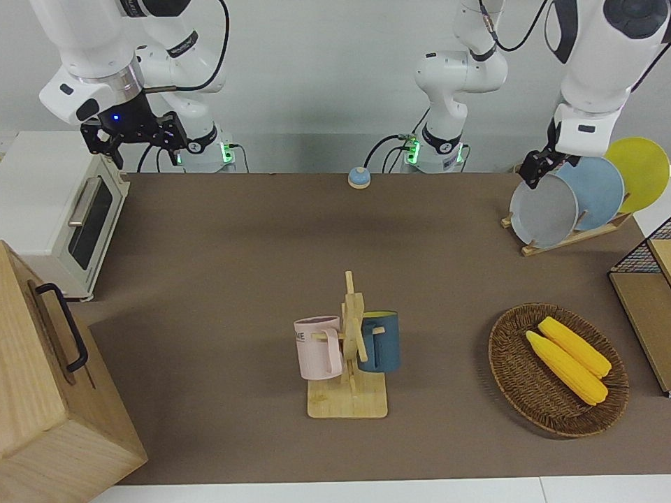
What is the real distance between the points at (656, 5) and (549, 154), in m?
0.254
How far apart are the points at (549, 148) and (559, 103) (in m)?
0.095
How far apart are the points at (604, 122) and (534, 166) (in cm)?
13.0
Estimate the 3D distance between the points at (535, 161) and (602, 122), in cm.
12.1
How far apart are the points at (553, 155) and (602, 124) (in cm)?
11.1
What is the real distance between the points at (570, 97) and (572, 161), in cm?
23.1
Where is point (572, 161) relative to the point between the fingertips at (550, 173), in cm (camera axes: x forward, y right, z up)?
-0.7, 3.7, 2.1
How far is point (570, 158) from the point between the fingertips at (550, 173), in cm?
4.3
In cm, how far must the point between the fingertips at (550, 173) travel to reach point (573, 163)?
4.4
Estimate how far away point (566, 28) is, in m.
0.570
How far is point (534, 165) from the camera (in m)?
0.719
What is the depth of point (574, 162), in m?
0.797
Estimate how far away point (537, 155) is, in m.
0.714
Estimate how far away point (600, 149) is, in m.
0.602
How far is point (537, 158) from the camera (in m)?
0.712
